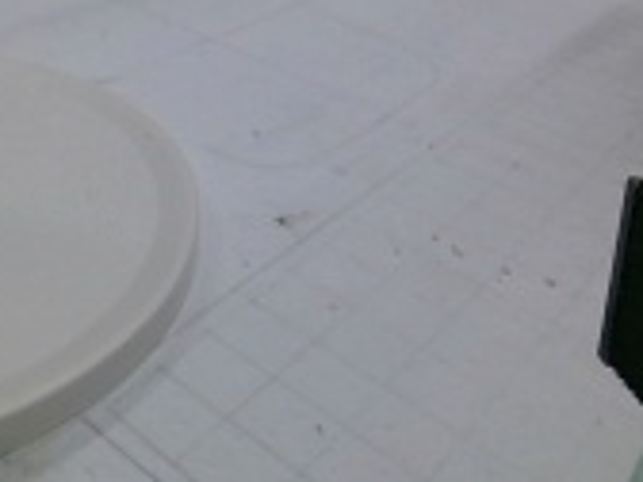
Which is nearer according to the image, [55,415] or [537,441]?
[55,415]

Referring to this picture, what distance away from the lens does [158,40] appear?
39.1 centimetres

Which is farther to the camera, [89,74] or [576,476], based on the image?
[89,74]

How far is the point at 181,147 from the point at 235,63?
3.22 inches

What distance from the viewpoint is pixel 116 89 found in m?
0.345

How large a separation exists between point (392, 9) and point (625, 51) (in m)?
0.123

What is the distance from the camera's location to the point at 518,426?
0.231m

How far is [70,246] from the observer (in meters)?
0.243

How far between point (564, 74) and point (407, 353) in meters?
0.228

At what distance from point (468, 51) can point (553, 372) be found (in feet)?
0.730

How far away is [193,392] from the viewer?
220 millimetres

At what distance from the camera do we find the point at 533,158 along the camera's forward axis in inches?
13.68

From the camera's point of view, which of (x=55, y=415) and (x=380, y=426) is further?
(x=380, y=426)

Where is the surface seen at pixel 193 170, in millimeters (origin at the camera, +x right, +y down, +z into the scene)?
(-48, -26, 304)

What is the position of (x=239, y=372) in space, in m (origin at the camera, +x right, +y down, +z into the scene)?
(-0.023, 0.036, 0.228)

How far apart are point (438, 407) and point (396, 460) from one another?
0.075ft

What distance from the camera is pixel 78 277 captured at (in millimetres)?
232

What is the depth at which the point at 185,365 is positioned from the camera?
22.7cm

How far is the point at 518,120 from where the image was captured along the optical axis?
14.67 inches

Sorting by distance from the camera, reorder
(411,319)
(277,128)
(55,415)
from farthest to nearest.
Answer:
(277,128)
(411,319)
(55,415)

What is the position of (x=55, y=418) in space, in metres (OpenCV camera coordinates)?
(-0.066, 0.044, 0.202)

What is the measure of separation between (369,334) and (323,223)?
0.179 ft

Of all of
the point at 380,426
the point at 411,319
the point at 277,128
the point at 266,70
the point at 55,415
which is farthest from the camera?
the point at 266,70
